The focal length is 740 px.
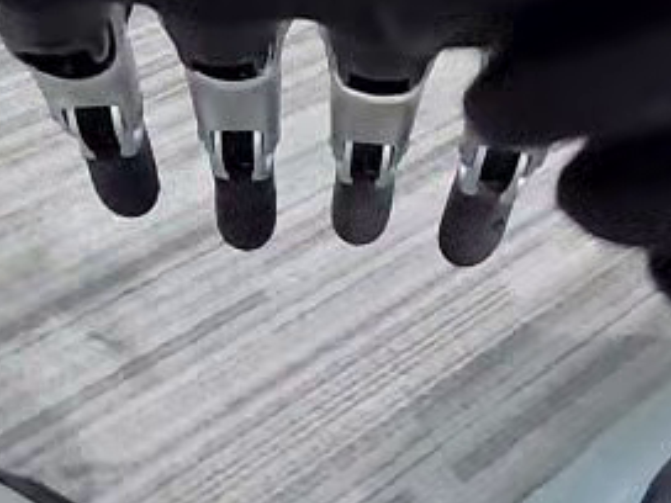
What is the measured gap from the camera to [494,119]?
5.8 cm

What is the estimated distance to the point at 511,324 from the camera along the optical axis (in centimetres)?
68.4

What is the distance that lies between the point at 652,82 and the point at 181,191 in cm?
59.9

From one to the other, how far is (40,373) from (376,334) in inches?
10.51

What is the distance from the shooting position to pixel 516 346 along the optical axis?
679 millimetres

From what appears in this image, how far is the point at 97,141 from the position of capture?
15.1 cm

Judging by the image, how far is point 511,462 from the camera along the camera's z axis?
2.105 ft

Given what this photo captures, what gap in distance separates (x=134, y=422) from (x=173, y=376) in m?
0.046

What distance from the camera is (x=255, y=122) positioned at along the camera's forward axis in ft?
0.462

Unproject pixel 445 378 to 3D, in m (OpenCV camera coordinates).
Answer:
(0.098, 0.112, 0.648)

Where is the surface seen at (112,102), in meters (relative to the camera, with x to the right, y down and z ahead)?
(-0.038, -0.025, 0.135)

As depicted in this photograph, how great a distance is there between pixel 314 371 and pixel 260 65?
1.684 ft

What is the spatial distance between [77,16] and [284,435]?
0.525 m

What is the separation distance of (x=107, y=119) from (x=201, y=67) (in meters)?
0.035

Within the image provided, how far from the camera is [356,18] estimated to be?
6.6cm

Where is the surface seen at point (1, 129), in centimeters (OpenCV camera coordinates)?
(-25.3, -9.0, 60.2)

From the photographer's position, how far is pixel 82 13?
0.313 feet

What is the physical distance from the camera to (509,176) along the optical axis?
0.503 feet
